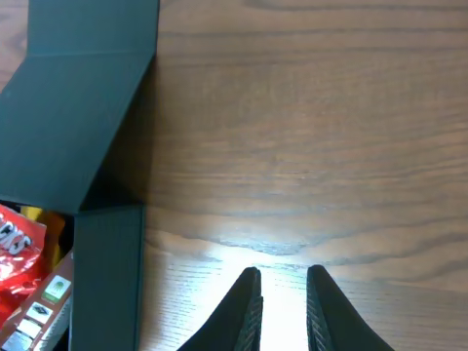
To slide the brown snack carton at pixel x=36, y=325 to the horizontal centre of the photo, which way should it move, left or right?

right

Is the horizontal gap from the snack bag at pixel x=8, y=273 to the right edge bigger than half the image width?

yes

